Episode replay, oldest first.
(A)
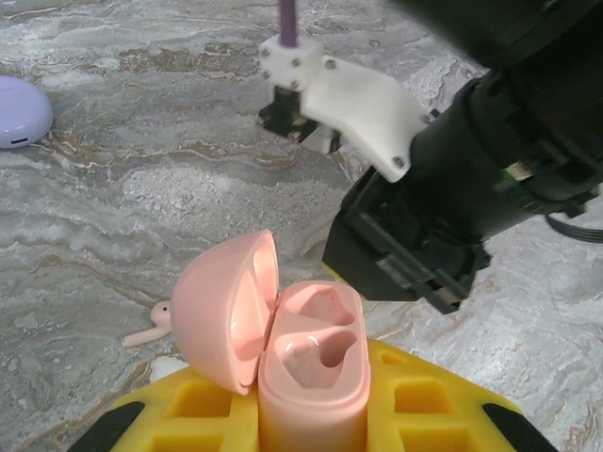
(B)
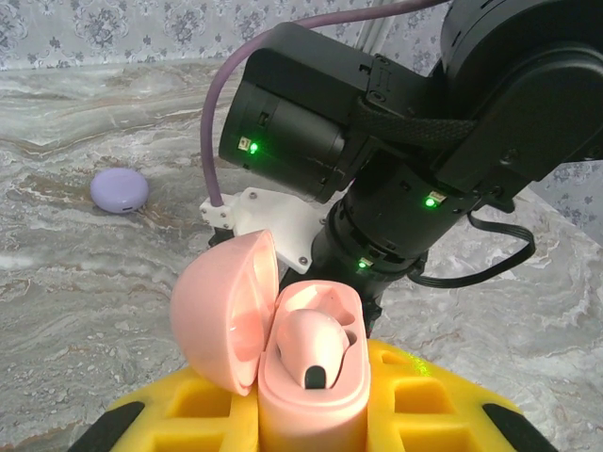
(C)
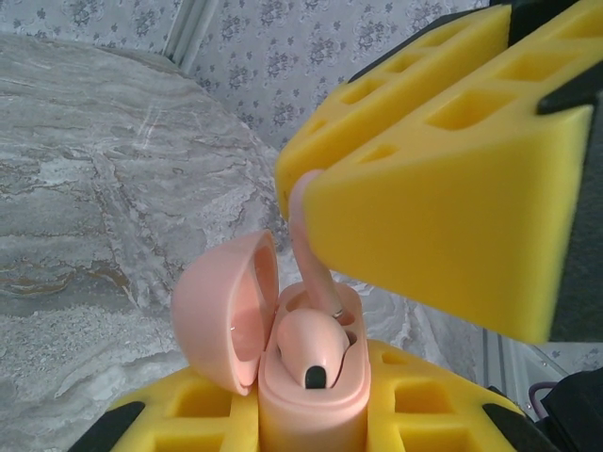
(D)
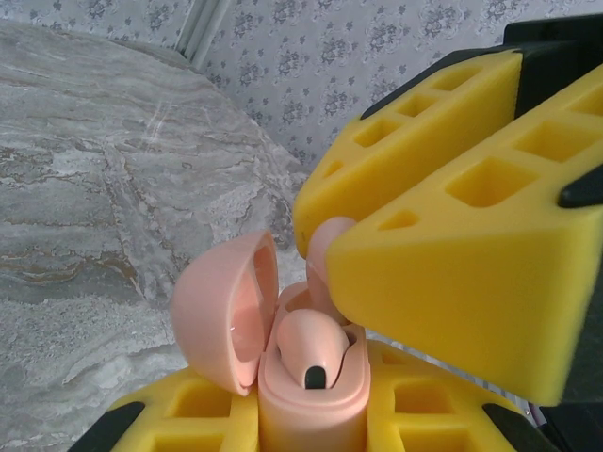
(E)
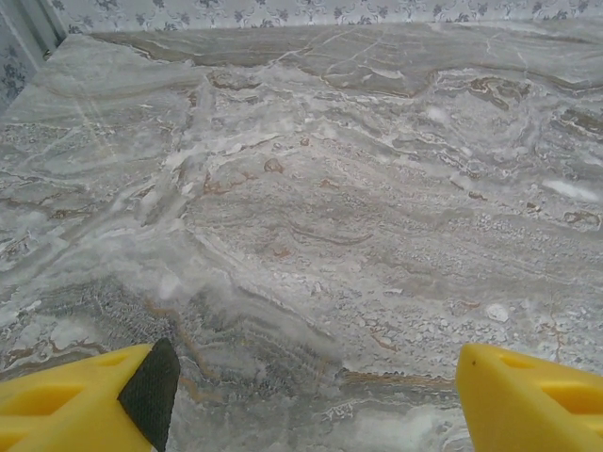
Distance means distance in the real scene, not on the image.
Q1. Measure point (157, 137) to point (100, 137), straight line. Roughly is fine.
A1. 0.05 meters

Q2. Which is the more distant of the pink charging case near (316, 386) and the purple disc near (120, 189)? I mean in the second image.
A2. the purple disc

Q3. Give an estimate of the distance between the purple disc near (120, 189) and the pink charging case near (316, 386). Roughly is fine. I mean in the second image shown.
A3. 0.33 meters

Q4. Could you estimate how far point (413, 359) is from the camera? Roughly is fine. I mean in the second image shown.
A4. 0.08 meters

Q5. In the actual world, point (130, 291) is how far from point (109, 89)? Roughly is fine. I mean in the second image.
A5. 0.29 meters

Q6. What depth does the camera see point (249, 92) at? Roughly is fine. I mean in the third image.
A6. 0.71 meters

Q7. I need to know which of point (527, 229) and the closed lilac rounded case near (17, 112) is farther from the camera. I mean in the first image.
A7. point (527, 229)

